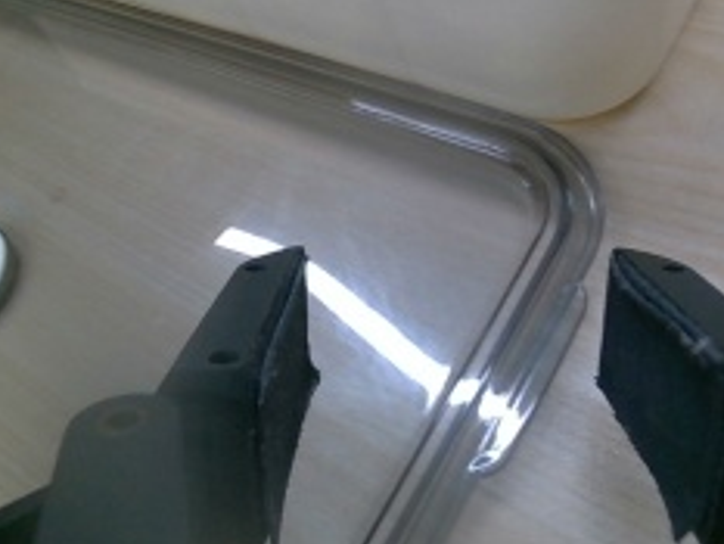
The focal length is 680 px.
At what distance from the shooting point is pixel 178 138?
199 millimetres

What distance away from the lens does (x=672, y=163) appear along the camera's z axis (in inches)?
6.01

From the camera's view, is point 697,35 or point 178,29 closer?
point 697,35

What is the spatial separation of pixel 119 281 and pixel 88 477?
12.6 centimetres

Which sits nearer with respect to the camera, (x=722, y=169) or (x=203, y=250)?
(x=722, y=169)

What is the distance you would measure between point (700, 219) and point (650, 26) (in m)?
0.04

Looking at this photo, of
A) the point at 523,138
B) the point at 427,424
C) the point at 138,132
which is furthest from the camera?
the point at 138,132

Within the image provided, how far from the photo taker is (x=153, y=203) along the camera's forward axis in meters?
0.19

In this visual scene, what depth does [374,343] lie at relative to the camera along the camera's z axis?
0.493ft

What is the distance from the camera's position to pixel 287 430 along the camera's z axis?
84 mm

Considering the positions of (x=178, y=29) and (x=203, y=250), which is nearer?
(x=203, y=250)

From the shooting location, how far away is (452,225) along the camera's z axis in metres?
0.16

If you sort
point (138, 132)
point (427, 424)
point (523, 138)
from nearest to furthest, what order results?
1. point (427, 424)
2. point (523, 138)
3. point (138, 132)

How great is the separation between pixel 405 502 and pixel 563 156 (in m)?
0.09

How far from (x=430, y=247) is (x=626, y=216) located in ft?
0.15

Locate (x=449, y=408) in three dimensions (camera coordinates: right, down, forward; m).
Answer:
(0.018, 0.028, 0.138)

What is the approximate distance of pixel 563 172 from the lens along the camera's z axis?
6.22 inches

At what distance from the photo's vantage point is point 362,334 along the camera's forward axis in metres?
0.15

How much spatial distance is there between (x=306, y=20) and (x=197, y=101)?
0.04 metres

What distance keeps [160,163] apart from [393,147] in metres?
0.07

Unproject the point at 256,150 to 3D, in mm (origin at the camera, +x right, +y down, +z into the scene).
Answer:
(-29, -34, 188)

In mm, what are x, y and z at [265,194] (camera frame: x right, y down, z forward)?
(-25, -21, 179)

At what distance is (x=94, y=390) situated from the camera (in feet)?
0.54
